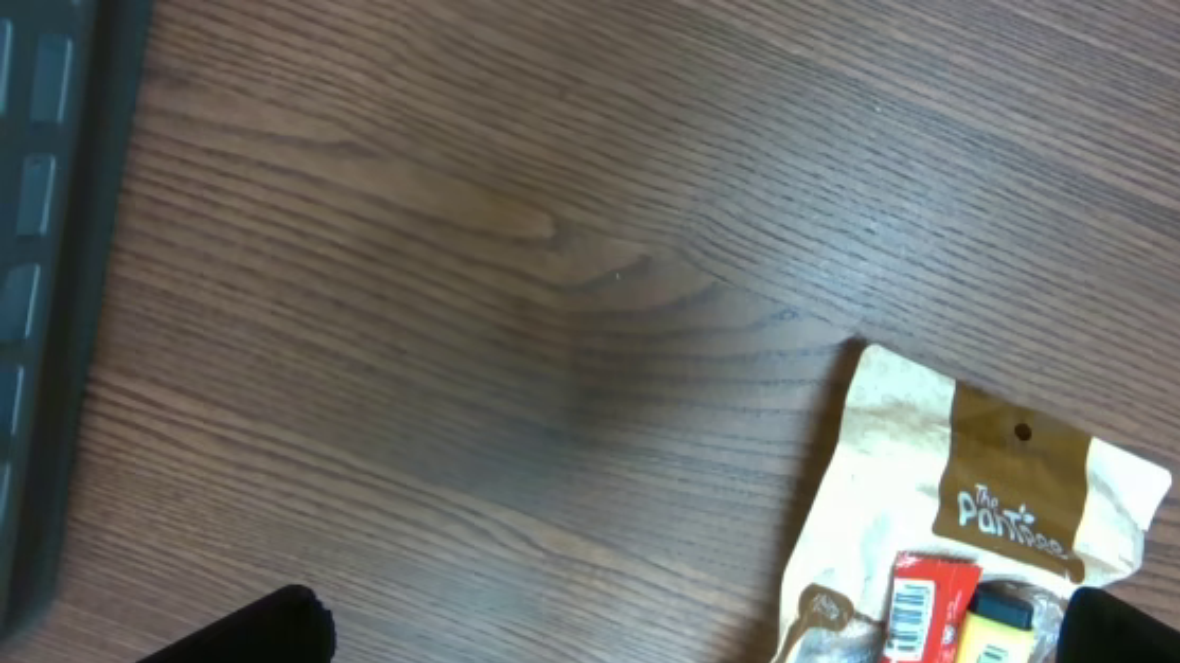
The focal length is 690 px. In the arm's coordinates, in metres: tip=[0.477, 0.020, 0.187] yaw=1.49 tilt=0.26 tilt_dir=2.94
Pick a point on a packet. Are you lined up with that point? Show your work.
Packet: at (967, 479)
Going straight down, the gripper lands at: (665, 373)
Offset right in the picture: about 0.115 m
Offset up in the picture: about -0.036 m
Picture right, in the arm's axes = (cos(yaw), sin(yaw)) = (cos(1.49), sin(1.49)) = (0.081, 0.997)
Picture up, in the arm's axes = (-sin(yaw), cos(yaw)) = (-0.997, 0.081)
Move = offset right * picture right + offset up * picture up = 0.115 * (0.081, 0.997) + (-0.036) * (-0.997, 0.081) = (0.045, 0.112) m
New position = tip + move = (0.477, 0.020) + (0.045, 0.112) = (0.522, 0.132) m
Length of the move = sqrt(0.045^2 + 0.112^2) = 0.121 m
Lined up (within 0.02 m)? 0.121 >= 0.02, so no
